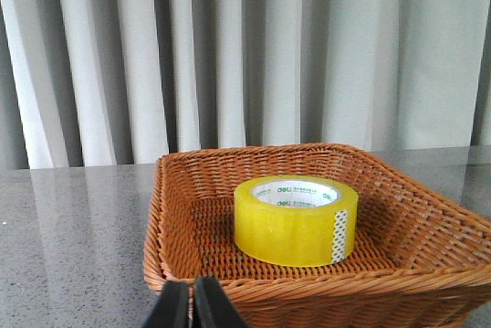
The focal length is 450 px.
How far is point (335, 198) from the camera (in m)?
0.405
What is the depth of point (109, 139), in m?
0.776
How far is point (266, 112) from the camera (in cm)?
78.0
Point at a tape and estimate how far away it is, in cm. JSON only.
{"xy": [295, 220], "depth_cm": 37.3}
